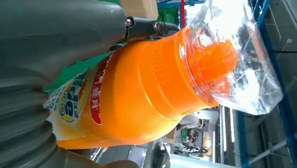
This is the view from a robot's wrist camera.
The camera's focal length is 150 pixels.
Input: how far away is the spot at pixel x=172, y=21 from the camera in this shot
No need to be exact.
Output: 2.5 metres
